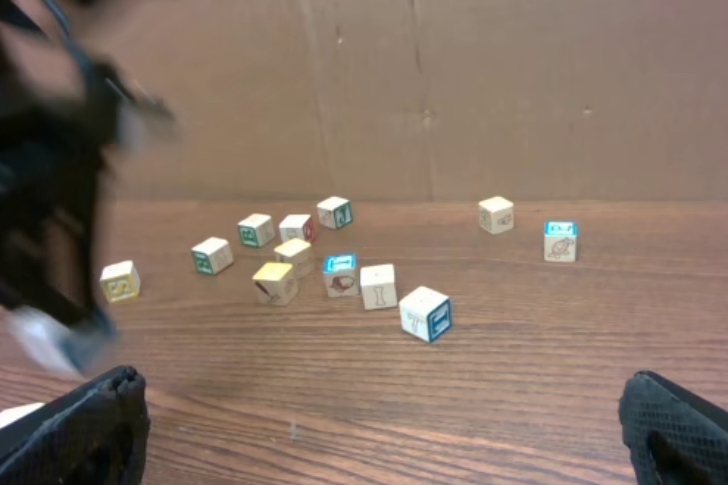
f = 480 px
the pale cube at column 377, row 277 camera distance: 0.437 m.
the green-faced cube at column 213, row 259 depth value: 0.536 m.
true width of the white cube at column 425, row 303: 0.045 m.
